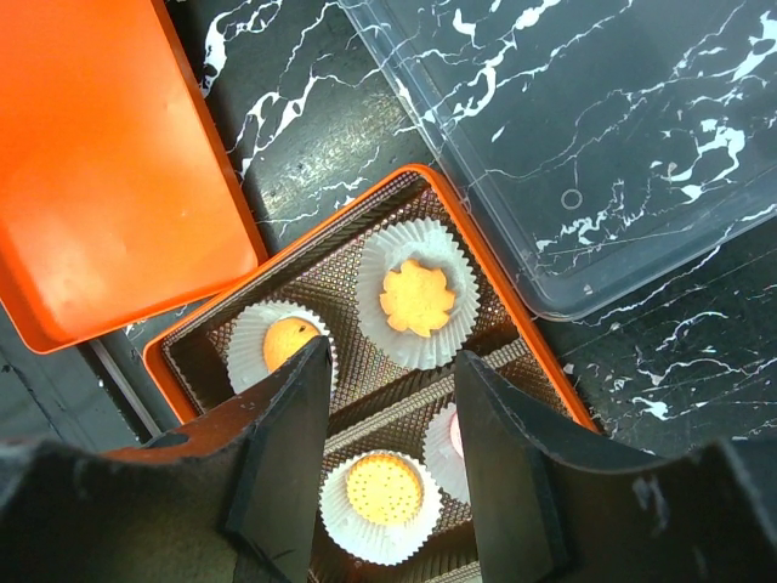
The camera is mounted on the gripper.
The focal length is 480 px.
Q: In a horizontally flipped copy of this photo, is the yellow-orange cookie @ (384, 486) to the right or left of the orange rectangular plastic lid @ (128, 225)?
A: left
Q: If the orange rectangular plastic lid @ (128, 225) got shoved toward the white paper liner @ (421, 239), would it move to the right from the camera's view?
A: yes
